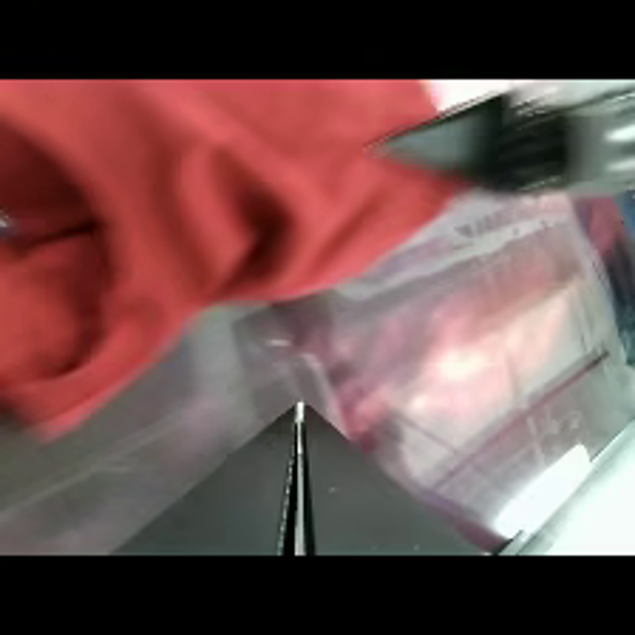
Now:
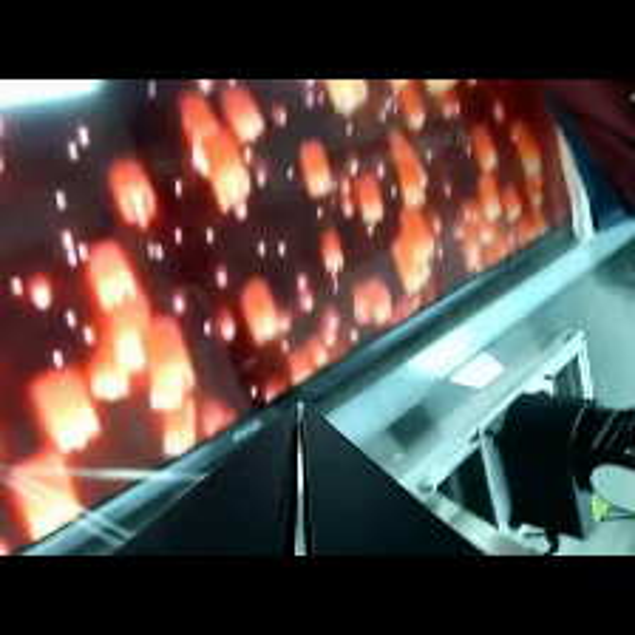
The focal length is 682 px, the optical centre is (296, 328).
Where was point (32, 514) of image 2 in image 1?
out of view
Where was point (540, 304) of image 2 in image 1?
out of view
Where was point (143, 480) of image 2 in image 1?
out of view
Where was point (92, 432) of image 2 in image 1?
out of view
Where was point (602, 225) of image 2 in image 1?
out of view
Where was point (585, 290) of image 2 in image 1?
out of view
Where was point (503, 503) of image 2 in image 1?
out of view
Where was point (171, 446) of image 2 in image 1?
out of view
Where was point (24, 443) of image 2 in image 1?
out of view
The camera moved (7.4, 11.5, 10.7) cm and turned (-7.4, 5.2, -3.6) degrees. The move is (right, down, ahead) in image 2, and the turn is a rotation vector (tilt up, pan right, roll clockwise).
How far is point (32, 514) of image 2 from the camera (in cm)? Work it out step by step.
In image 1: out of view, so can't triangulate
Estimated depth: about 38.2 cm
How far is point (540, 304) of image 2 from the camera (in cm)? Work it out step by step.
In image 1: out of view, so can't triangulate
Estimated depth: about 75.6 cm
